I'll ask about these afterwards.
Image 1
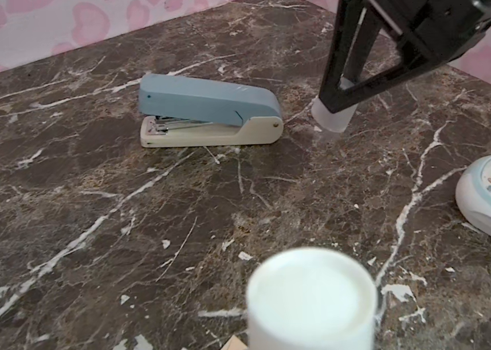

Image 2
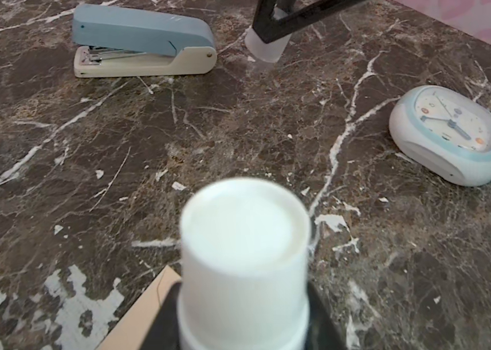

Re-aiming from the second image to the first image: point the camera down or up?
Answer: up
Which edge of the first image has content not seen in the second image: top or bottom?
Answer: top
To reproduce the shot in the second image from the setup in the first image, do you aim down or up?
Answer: down
